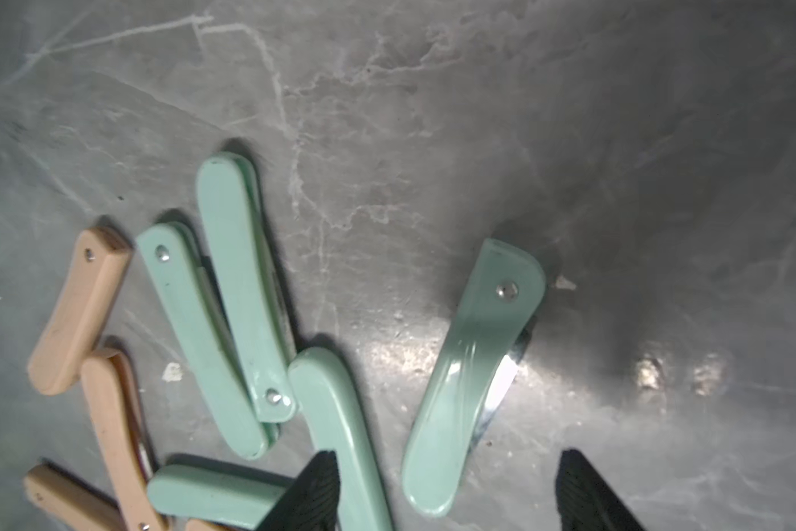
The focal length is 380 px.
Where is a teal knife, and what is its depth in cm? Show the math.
Location: (470, 371)
Opposite edges: (420, 512), (520, 249)
Size in pixels = √((520 − 420)² + (512 − 249)²) = 281 px
True size ≈ 9.8 cm
Distance from the camera = focal length × true size / size in pixels = 380 × 9.8 / 281 = 13.3 cm
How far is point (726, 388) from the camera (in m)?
0.11
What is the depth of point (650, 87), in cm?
10.1
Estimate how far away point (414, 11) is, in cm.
11.4
